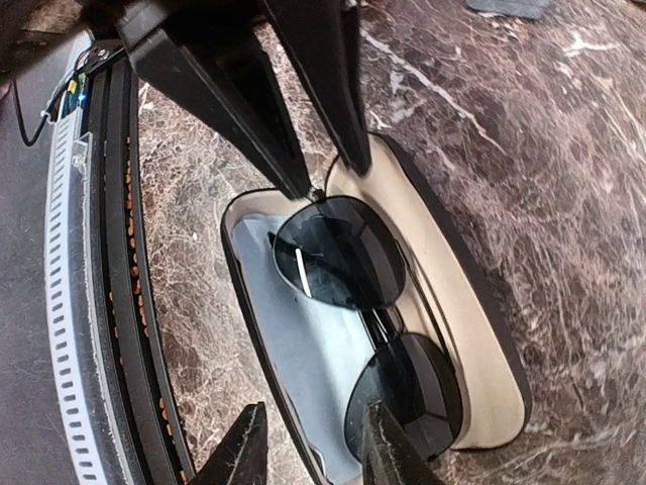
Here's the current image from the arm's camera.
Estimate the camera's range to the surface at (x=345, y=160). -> The surface at (x=345, y=160) sits about 11.2 cm away.
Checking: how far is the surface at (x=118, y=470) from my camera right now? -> Estimated at 18.4 cm.
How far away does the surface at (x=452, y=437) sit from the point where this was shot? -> Looks like 12.9 cm.
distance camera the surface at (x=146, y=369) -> Roughly 20.4 cm from the viewpoint.
